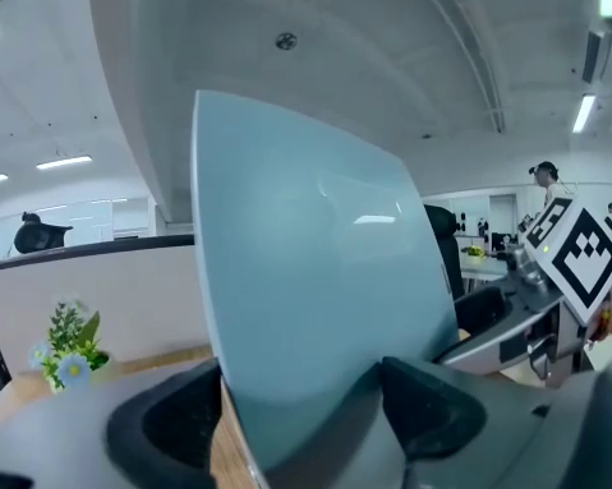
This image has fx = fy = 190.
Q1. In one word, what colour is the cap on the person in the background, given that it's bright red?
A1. Black

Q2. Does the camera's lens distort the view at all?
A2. Yes, it has a wide, fisheye-like view that makes straight lines look curved.

Q3. the depth at the point at <303, 300>, in millimeters?
A3. Maybe 77 mm.

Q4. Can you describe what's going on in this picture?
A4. A gripper with black fingertips is holding a smooth, pale blue panel-like object upright in a bright indoor room that looks like an office. A small potted plant with flowers stands to the left, and a person wearing a dark cap is in the background on the right. Black-and-white patterned markers are also visible on the right side.

